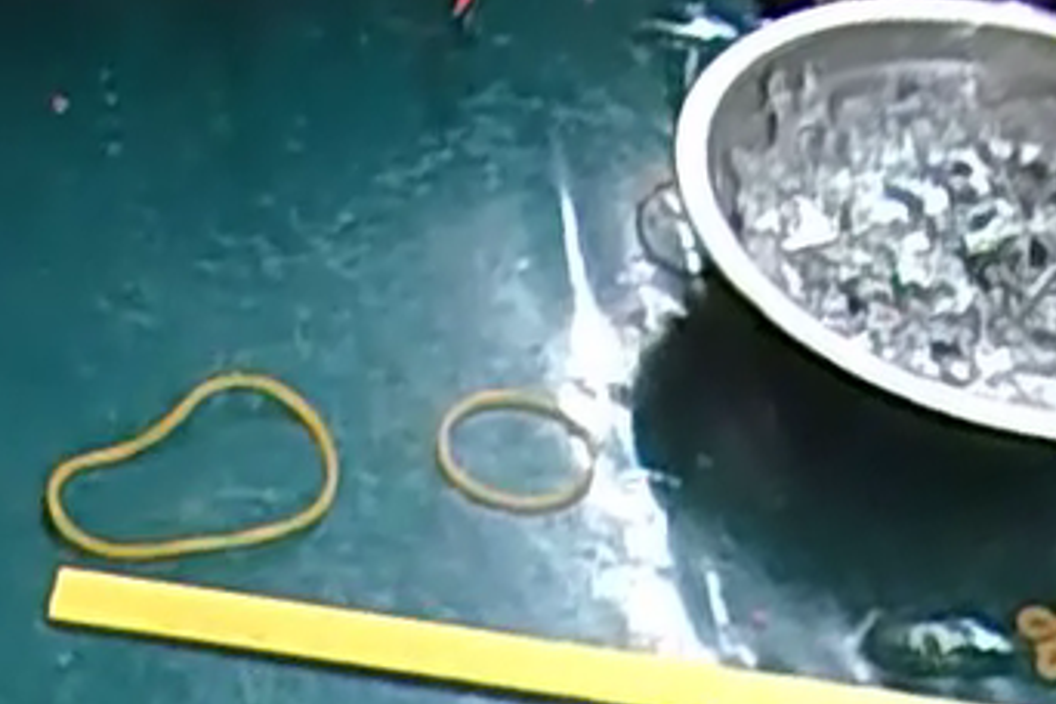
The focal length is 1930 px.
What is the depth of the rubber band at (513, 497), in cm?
37.5
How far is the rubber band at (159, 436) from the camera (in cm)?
36.4
